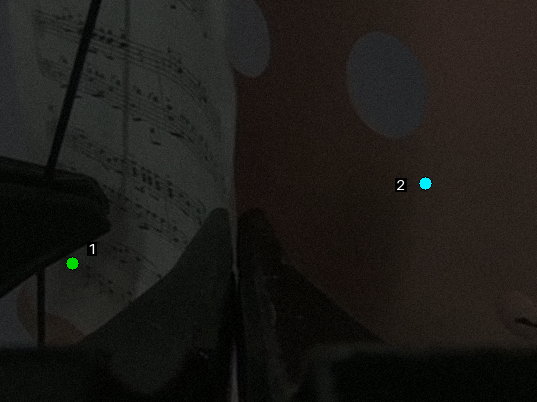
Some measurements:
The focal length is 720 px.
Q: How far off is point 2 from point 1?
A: Close to 6.6 in.
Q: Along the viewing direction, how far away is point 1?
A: Close to 10.1 in.
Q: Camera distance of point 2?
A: Roughly 4.9 in.
